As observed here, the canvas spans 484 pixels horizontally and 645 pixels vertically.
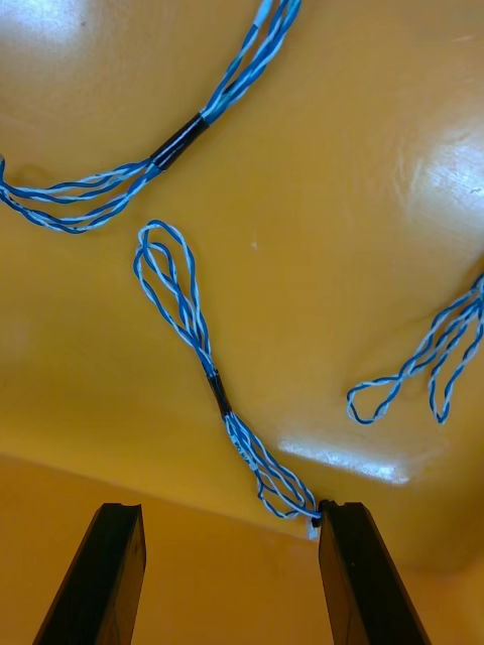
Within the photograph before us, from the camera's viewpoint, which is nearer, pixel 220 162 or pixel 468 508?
pixel 220 162

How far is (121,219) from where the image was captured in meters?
0.13

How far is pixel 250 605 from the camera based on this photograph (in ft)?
0.52

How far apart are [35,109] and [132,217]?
0.134 ft

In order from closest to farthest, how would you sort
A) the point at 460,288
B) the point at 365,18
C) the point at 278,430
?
the point at 365,18, the point at 460,288, the point at 278,430

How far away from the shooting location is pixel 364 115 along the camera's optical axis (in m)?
0.12

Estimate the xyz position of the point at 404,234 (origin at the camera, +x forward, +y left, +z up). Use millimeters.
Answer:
(131, -57, 29)

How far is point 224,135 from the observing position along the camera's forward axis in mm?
119

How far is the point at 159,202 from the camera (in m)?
0.13

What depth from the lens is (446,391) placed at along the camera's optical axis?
0.511 feet

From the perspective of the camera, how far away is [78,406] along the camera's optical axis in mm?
161

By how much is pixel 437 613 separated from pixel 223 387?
155mm

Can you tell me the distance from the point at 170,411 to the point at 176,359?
0.03 metres

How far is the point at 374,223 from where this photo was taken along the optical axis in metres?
0.13

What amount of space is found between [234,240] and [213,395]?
6.2cm

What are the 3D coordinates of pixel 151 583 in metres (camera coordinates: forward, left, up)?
(0.151, 0.031, -0.100)

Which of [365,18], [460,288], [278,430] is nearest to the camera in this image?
[365,18]

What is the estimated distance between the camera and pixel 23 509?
0.16m

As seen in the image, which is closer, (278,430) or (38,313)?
(38,313)

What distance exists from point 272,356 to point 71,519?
4.17 inches

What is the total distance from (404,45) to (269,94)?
0.128 feet

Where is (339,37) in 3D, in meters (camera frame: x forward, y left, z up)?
(0.109, -0.029, 0.079)
